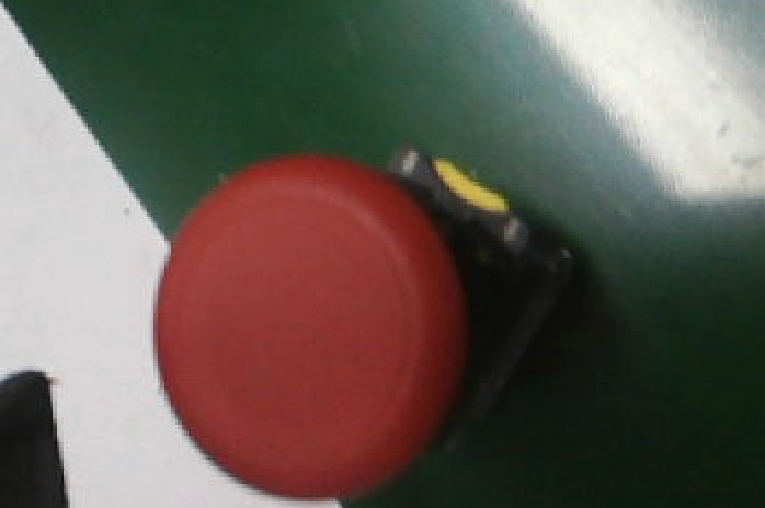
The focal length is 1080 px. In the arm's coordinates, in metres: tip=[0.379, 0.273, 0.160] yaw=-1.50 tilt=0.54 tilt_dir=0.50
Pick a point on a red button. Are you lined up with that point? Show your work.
Red button: pixel (312, 298)
Going straight down, the gripper lands at: (441, 444)
Gap right in the image ≈ -0.013 m
Gap up in the image ≈ 0.016 m
Image right, in the arm's axes = (cos(yaw), sin(yaw)) = (cos(-1.50), sin(-1.50)) = (0.071, -0.997)
Image up, in the arm's axes = (-sin(yaw), cos(yaw)) = (0.997, 0.071)
Move = gap right × image right + gap up × image up = -0.013 × (0.071, -0.997) + 0.016 × (0.997, 0.071) = (0.015, 0.014) m
Target = tip + move = (0.379, 0.273) + (0.015, 0.014) = (0.394, 0.287) m
Distance to move = √(0.015² + 0.014²) = 0.021 m
Lined up (within 0.02 m)? 0.021 ≥ 0.02, so no
